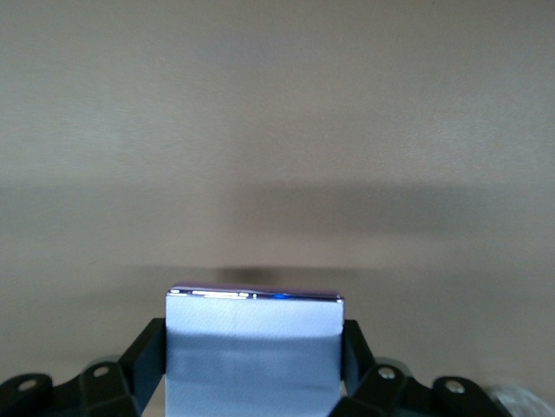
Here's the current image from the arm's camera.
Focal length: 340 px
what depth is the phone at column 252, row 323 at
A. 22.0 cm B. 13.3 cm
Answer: B
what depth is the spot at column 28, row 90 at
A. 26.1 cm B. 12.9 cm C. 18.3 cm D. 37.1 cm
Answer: C
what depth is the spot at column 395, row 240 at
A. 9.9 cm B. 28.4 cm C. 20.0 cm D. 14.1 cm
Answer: C
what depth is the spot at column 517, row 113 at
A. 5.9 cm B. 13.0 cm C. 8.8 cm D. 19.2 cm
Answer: D
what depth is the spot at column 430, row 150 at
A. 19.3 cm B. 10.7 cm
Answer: A
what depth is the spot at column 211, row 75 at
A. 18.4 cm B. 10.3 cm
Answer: A
